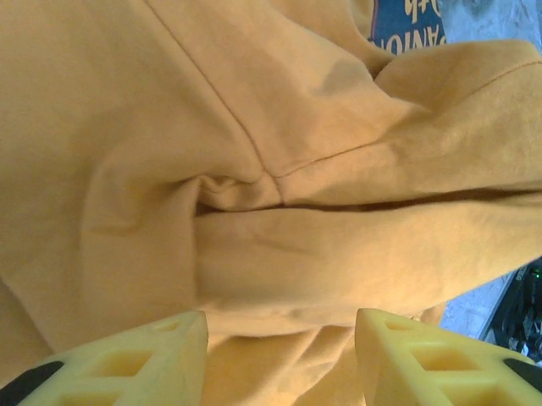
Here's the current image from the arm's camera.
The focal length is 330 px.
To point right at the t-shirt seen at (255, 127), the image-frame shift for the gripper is up.
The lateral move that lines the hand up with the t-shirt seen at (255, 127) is 0.9 cm left.
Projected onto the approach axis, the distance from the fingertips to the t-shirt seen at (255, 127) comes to 4.6 cm.
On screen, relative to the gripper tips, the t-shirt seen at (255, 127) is higher.
